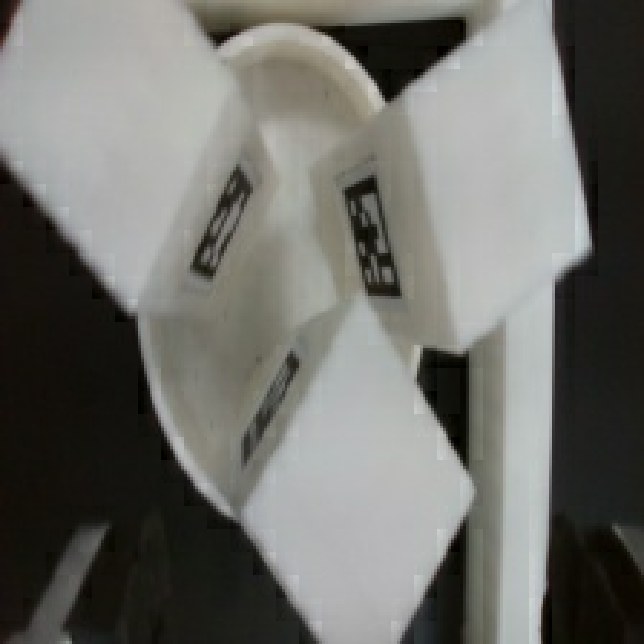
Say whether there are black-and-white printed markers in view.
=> Yes, there are.
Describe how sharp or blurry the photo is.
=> The photo is somewhat blurry and low in detail.
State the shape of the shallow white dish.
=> The shallow white dish is oval.
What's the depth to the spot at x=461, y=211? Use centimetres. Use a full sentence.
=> The depth of the spot at x=461, y=211 is 10.2cm.
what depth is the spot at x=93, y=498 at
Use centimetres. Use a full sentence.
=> The photo places the spot at x=93, y=498 at a depth of 18.2cm.
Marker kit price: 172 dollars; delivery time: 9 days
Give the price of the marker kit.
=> The marker kit costs 172 dollars.
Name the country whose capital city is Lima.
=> Lima is the capital of Peru.
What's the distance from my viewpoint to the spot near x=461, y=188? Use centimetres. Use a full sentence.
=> Along the camera's viewing axis, the spot near x=461, y=188 is 10.2cm out.
